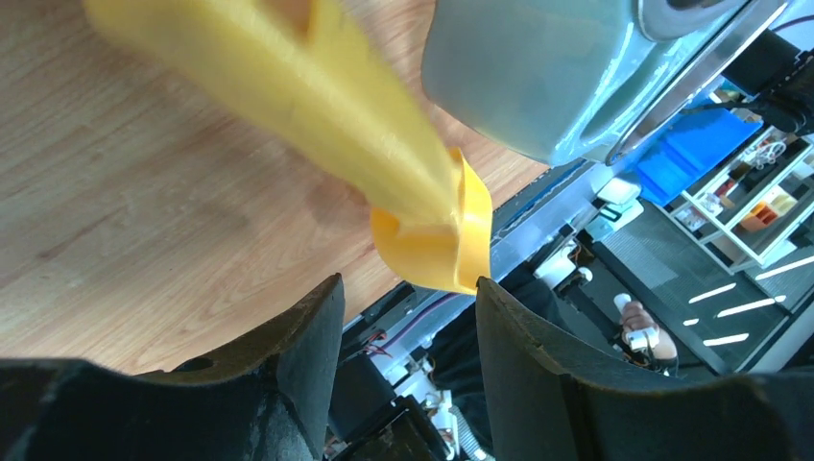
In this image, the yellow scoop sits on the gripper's left.
